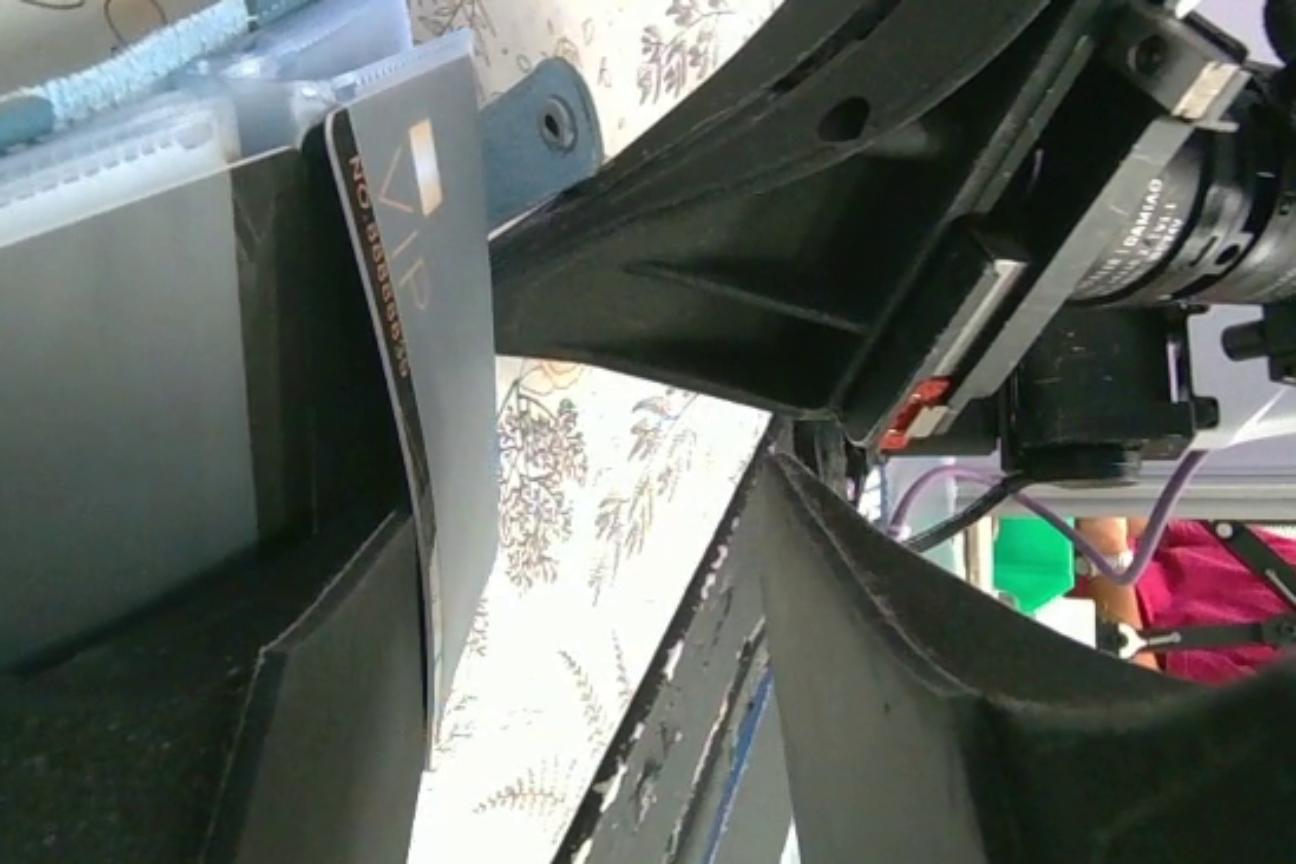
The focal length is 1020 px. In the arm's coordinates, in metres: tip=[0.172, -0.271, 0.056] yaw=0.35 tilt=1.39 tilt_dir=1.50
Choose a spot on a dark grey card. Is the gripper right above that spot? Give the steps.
Dark grey card: at (409, 128)
Going straight down, the gripper lands at: (340, 482)
Gap right in the picture ≈ -0.043 m (measured parallel to the ground, though from here the point appears right of the landing spot)
Gap up in the picture ≈ 0.038 m
Picture right, in the arm's axes = (cos(yaw), sin(yaw)) = (cos(0.35), sin(0.35)) = (0.939, 0.343)
Picture up, in the arm's axes = (-sin(yaw), cos(yaw)) = (-0.343, 0.939)
Move = gap right × picture right + gap up × picture up = -0.043 × (0.939, 0.343) + 0.038 × (-0.343, 0.939) = (-0.053, 0.021) m
New position = tip + move = (0.172, -0.271) + (-0.053, 0.021) = (0.119, -0.250) m
Distance to move = √((-0.053)² + 0.021²) = 0.057 m
Lined up (within 0.02 m)? 0.057 ≥ 0.02, so no
